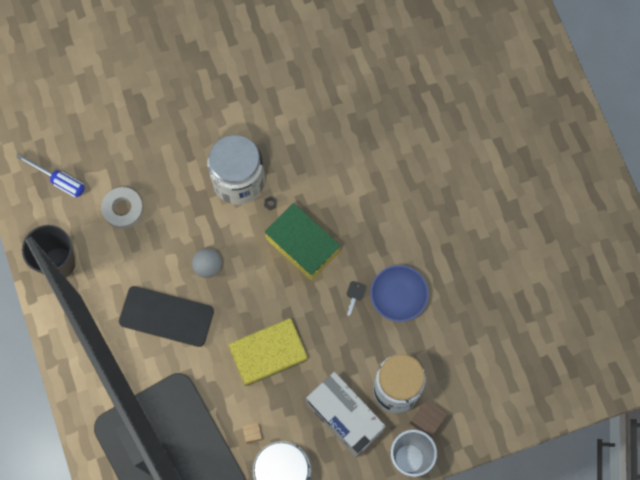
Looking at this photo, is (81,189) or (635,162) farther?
(635,162)

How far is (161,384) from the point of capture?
1851 mm

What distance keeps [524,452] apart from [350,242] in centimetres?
80.7

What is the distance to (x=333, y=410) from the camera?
1779 mm

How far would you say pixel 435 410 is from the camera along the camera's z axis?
5.944 feet

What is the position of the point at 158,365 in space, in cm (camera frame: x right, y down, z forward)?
(-25.5, 19.8, 186.9)

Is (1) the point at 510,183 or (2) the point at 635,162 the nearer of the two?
(1) the point at 510,183

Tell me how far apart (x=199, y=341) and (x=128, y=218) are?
0.765 ft

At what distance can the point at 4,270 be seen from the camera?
2589mm

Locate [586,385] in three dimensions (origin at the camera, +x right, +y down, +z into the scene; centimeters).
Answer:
(41.9, 22.9, 186.2)

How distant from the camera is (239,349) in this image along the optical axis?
6.069 ft

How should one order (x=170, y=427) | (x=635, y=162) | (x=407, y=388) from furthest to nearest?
(x=635, y=162), (x=170, y=427), (x=407, y=388)

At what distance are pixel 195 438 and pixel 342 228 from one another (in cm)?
41.1

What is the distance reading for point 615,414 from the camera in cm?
185.0

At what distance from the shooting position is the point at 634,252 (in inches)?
75.65

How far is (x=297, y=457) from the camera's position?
5.655 feet

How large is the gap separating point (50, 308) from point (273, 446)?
1.454 feet
